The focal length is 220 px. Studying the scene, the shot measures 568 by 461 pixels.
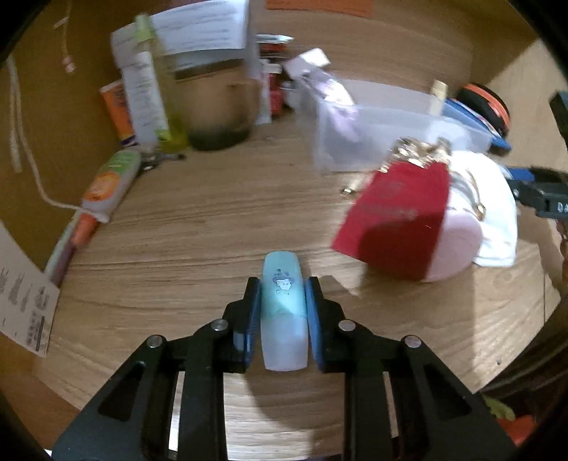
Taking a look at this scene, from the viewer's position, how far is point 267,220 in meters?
0.175

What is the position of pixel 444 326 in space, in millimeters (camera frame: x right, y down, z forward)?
(106, 64, 104)

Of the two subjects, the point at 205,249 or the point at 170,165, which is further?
the point at 170,165

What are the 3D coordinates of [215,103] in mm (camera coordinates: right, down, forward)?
(-79, -146, 212)

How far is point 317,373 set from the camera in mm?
97

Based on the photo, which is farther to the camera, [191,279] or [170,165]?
[170,165]

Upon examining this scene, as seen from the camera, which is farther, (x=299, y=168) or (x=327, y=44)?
(x=327, y=44)

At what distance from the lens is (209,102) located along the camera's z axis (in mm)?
209

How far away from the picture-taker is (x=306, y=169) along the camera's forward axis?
0.223 metres

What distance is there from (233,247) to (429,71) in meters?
0.568

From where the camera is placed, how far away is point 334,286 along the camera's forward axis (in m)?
0.133

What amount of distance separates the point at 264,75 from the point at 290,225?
246 millimetres

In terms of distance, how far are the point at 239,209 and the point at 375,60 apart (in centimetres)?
43.1

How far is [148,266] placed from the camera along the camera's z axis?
146 millimetres

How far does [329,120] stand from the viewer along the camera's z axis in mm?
166

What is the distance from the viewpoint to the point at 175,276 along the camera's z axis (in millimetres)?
141

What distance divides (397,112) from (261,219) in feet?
0.524
